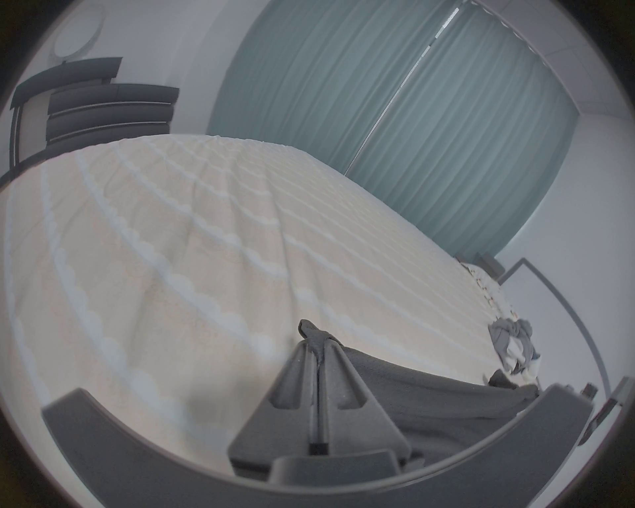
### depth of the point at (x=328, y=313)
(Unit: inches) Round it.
7

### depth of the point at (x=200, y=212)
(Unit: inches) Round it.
8

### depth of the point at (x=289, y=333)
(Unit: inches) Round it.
6

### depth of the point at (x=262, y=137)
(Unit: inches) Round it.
56

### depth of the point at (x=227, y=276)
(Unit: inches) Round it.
6

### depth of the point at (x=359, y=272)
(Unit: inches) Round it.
11

